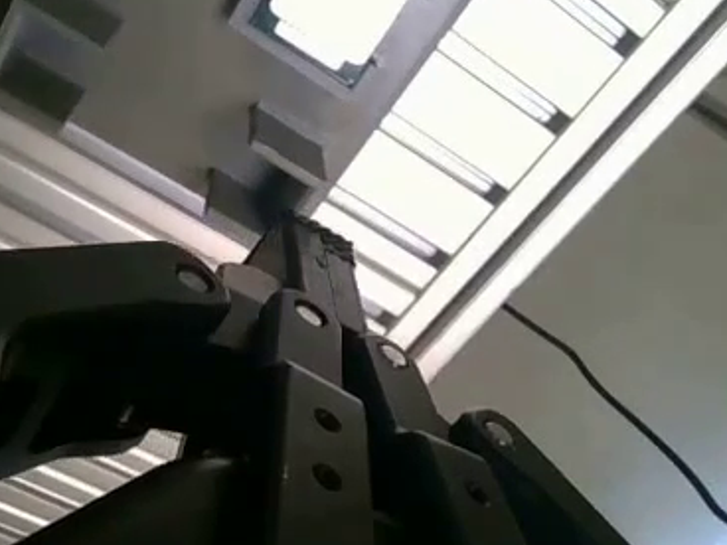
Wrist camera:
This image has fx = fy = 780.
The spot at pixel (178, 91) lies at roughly 307 mm from the camera.
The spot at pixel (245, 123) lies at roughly 316 mm from the camera.
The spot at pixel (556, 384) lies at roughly 1513 mm from the camera.
